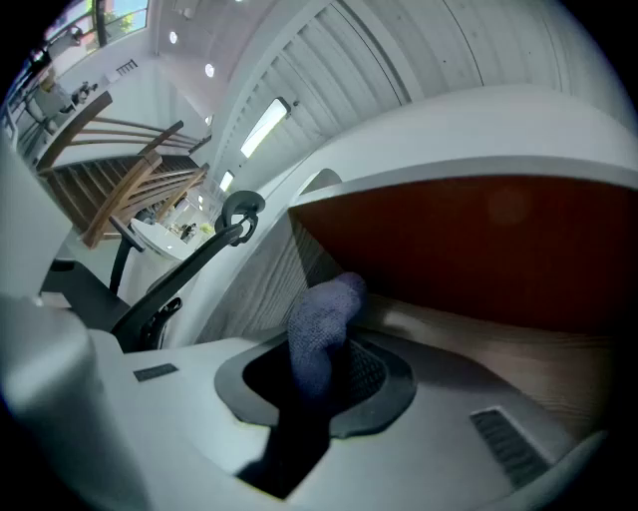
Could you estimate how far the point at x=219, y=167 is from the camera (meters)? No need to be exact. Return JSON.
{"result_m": 2.88}

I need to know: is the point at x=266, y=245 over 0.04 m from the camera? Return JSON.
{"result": true}

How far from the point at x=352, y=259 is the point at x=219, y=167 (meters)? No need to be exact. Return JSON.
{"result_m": 4.15}

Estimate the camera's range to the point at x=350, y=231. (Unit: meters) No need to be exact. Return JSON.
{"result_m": 0.08}

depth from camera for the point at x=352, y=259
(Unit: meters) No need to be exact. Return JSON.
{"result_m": 0.12}

